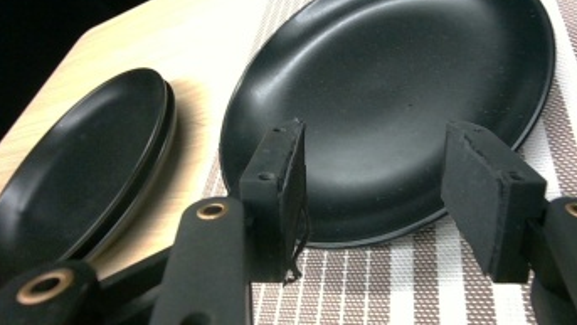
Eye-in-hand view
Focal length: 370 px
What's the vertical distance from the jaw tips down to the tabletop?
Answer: 0.088 m
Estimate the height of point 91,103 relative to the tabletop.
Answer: 0.033 m
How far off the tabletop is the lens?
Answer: 0.175 m
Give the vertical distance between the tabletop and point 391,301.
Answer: 0.000 m
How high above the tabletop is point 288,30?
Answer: 0.028 m
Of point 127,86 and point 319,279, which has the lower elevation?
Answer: Point 319,279
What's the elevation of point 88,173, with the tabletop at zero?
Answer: 0.017 m
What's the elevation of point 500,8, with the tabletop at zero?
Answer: 0.020 m
